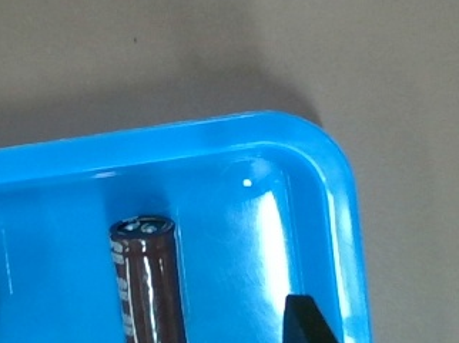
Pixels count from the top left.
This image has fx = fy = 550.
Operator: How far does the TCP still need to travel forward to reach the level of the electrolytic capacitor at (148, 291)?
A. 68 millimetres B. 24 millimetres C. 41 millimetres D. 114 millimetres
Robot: A
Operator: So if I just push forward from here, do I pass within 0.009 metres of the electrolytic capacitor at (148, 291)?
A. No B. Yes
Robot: A
